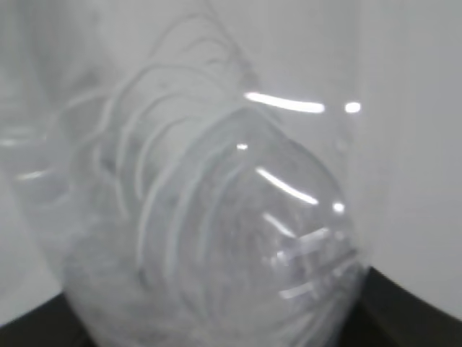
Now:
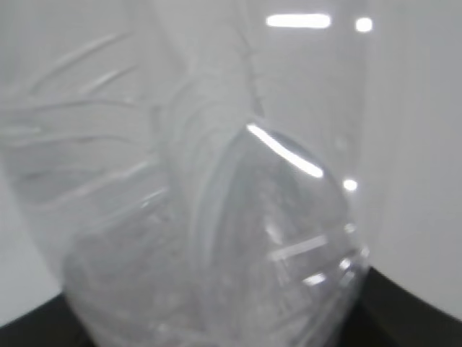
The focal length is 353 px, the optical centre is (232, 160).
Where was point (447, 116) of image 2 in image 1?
out of view
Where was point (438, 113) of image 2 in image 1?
out of view
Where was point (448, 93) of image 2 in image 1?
out of view
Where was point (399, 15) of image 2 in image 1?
out of view
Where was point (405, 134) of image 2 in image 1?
out of view
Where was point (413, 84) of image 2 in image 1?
out of view
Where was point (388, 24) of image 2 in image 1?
out of view
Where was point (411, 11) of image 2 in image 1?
out of view
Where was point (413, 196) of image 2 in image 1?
out of view
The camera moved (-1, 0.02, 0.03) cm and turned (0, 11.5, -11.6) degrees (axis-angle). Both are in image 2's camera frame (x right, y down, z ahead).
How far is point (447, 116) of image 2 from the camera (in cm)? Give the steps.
Match in image 1: out of view, so can't triangulate
Depth ≈ 28.9 cm
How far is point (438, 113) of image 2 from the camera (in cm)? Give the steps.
Match in image 1: out of view, so can't triangulate
Depth ≈ 29.1 cm
